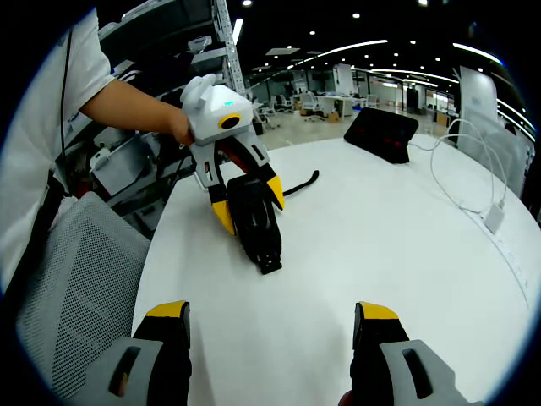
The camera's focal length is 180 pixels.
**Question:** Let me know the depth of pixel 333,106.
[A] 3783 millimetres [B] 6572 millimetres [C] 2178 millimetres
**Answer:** A

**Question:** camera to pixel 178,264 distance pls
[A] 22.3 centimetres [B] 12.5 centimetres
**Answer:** A

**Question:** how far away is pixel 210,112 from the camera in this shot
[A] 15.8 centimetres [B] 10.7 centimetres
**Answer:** A

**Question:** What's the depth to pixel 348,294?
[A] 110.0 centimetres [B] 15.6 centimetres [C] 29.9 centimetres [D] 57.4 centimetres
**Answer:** B

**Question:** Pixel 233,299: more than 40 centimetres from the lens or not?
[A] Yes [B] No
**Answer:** B

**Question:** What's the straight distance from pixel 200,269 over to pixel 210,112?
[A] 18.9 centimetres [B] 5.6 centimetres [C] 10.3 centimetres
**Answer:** A

